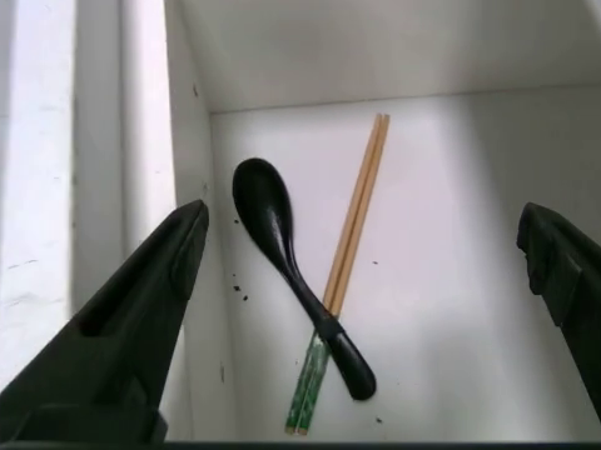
1. So how far away from us is the black spoon at x=296, y=288 in this picture?
Approx. 10.6 inches.
2. Range to point x=446, y=259?
Approx. 11.1 inches.
3. Of the two, point x=358, y=131 and the open drawer at x=502, y=325, which is closest to the camera?
The open drawer at x=502, y=325.
4. The open drawer at x=502, y=325 is how far from point x=358, y=131?
Approx. 6.9 inches.
5. Is the camera more than 5 inches away from point x=288, y=296?
Yes.
